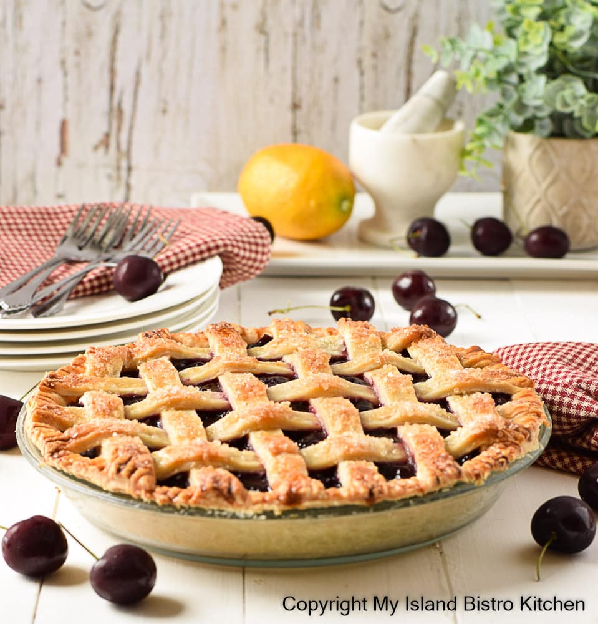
Question: how long is the cherry pie actually, not in the image
Answer: 22.4 centimetres

Question: Planning a pinch grasp on the lemon near (x=297, y=190): how wide is it?
Answer: 6.5 centimetres

Question: For the log: distance between the clear glass pie dish near (x=290, y=525) and the cherry pie near (x=284, y=415)?
Answer: 6.9 centimetres

Question: To grasp the dark red cherry near (x=123, y=574), what opening width is needed?
Answer: 2.6 centimetres

Question: Give me the depth of the metal fork near (x=117, y=255).
Answer: 89.8 centimetres

